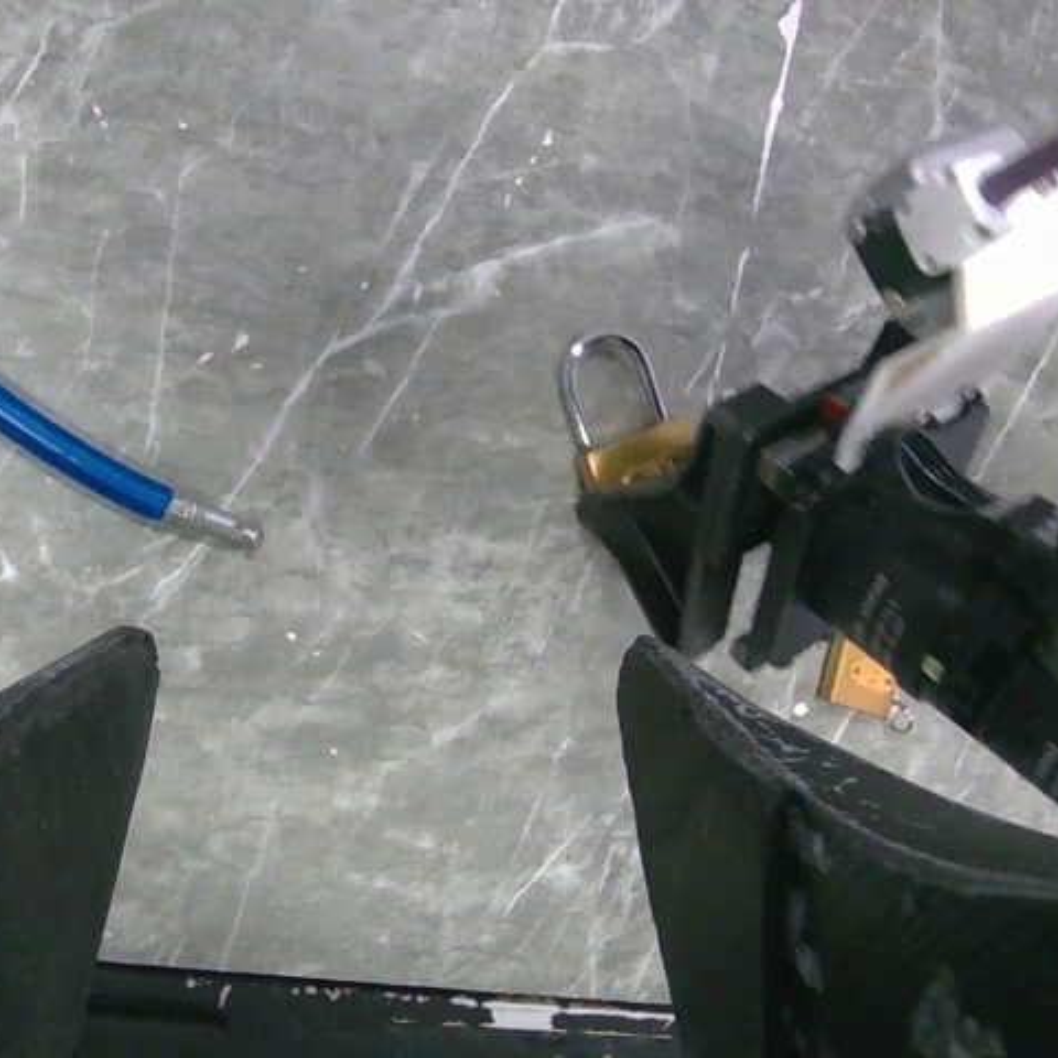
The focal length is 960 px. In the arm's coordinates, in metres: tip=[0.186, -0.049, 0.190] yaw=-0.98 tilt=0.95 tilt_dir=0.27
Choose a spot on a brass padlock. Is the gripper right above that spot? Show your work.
Brass padlock: pixel (642, 452)
Spot straight below the gripper: (183, 580)
Gap right in the image ~ 0.172 m
Gap up in the image ~ 0.048 m
Image right, in the arm's axes = (cos(yaw), sin(yaw)) = (cos(-0.98), sin(-0.98)) = (0.557, -0.830)
Image up, in the arm's axes = (-sin(yaw), cos(yaw)) = (0.830, 0.557)
Move = gap right * image right + gap up * image up = 0.172 * (0.557, -0.830) + 0.048 * (0.830, 0.557) = (0.136, -0.116) m
Goal = tip + move = (0.186, -0.049) + (0.136, -0.116) = (0.322, -0.165) m
Length of the move = sqrt(0.136**2 + (-0.116)**2) = 0.179 m
Lined up (within 0.02 m)? 0.179 >= 0.02, so no
